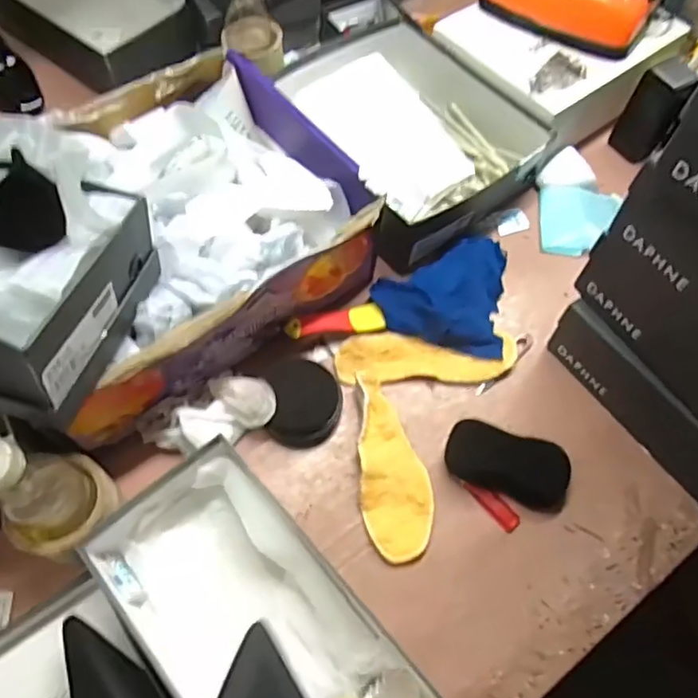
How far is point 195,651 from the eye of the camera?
550 mm

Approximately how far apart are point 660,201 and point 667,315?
0.394 ft

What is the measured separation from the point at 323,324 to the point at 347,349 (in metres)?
0.040

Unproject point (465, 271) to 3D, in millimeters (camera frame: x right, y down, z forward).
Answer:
(140, -93, 716)

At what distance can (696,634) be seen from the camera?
117.2cm

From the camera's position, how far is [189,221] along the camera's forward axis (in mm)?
640

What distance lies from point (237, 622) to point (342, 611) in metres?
0.108

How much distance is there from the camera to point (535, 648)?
1.849 ft

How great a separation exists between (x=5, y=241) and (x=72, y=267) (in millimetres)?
59

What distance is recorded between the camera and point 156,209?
657mm

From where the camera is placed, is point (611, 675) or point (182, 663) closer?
point (182, 663)

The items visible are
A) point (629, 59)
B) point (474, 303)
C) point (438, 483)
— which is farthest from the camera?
point (629, 59)

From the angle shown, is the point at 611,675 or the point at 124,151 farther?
the point at 611,675

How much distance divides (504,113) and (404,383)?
39.9 centimetres

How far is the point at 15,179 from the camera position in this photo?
1.429ft

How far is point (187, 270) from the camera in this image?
588 mm

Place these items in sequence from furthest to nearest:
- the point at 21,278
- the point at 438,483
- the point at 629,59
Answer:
the point at 629,59
the point at 438,483
the point at 21,278

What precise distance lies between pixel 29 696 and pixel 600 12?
0.988 meters

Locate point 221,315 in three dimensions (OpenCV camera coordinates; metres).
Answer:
(-0.117, -0.031, 0.551)

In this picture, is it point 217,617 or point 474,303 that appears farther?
point 474,303

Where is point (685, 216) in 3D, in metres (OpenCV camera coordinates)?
(0.262, -0.103, 0.467)

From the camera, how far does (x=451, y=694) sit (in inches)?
21.22

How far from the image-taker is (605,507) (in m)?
0.623
